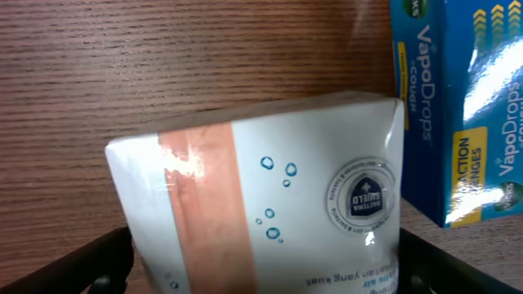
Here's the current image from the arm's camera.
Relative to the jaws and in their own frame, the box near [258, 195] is 0.0 centimeters left, 3.0 centimeters up and 1.3 centimeters back.
